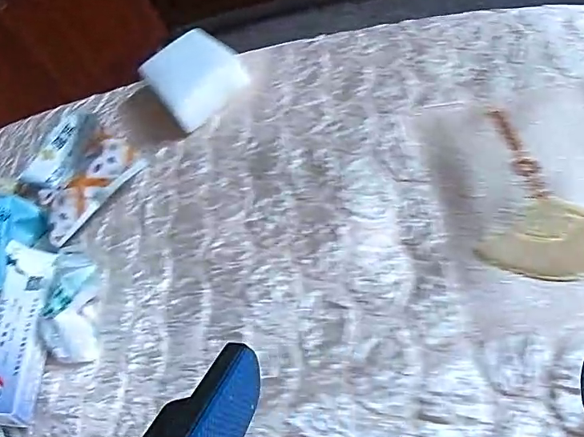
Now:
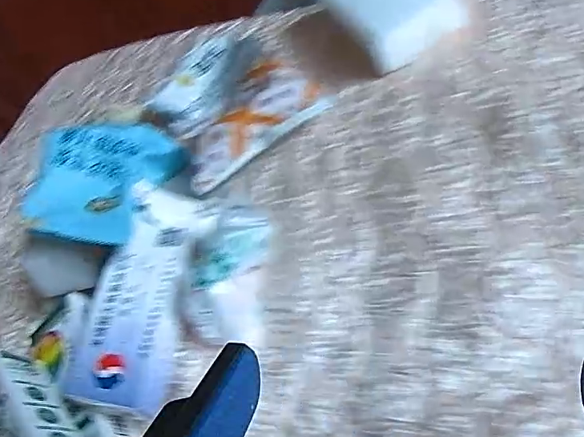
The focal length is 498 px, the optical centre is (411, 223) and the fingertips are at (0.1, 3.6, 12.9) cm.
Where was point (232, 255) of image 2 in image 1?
[67, 290]
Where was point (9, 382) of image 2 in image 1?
out of view
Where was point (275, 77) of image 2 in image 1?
[106, 146]
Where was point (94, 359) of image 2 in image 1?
out of view
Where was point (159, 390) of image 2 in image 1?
[28, 401]
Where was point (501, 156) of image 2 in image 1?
[265, 190]
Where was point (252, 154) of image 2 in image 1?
[91, 211]
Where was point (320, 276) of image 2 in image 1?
[137, 302]
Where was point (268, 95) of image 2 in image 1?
[99, 162]
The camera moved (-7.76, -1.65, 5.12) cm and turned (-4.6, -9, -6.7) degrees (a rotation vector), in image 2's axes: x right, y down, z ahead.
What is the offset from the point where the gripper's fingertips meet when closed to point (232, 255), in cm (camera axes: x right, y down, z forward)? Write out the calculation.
In image 1: (67, 290)
Lens distortion: too large to triangulate
Depth ≈ 23.1 cm
Right of the camera ≈ -8.7 cm
Down from the camera ≈ 1.6 cm
From the fingertips = (right, down, depth) - fingertips = (-8.7, 1.6, 23.1) - (0.1, 3.6, 12.9) = (-8.8, -2.0, 10.2) cm
Would closing now pinch that exact spot? no
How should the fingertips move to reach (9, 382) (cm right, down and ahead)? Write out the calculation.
In image 1: out of view, so can't triangulate
Depth ≈ 17.0 cm
Right of the camera ≈ -19.3 cm
Down from the camera ≈ 7.6 cm
From the fingertips = (right, down, depth) - fingertips = (-19.3, 7.6, 17.0) - (0.1, 3.6, 12.9) = (-19.4, 4.0, 4.1) cm
Would closing now pinch that exact spot? no
